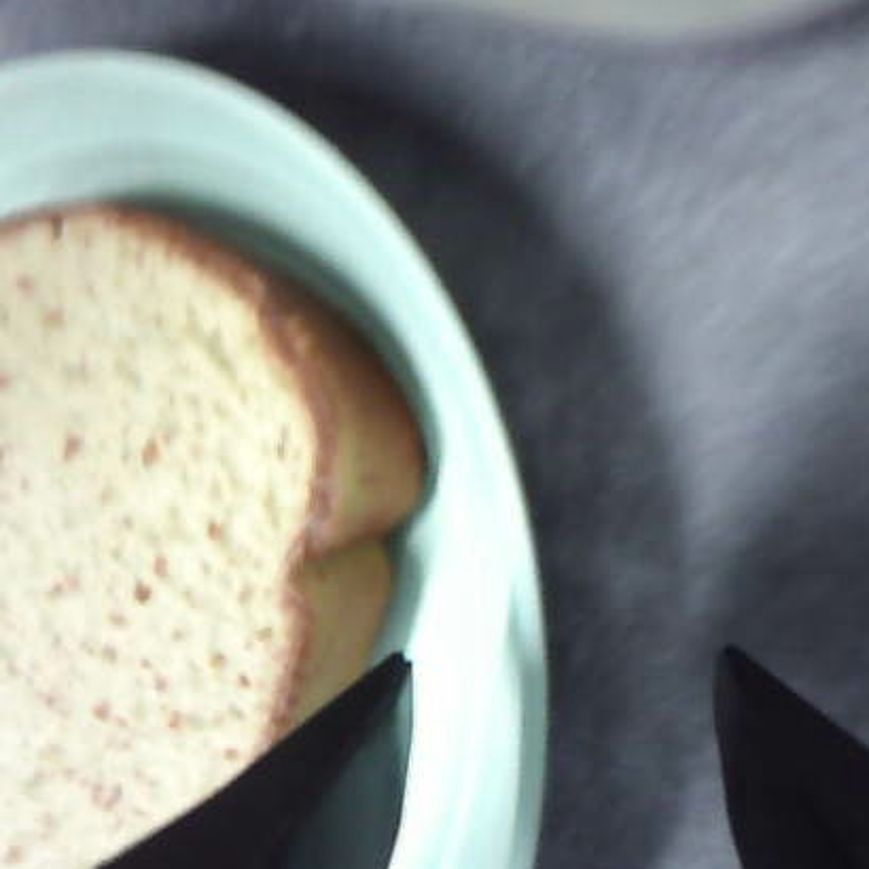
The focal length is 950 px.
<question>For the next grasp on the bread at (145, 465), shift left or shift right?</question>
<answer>left</answer>
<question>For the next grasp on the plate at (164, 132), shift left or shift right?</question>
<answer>left</answer>
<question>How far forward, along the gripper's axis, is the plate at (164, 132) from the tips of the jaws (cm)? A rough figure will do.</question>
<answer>6 centimetres</answer>
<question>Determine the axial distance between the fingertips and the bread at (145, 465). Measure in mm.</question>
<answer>37 millimetres</answer>
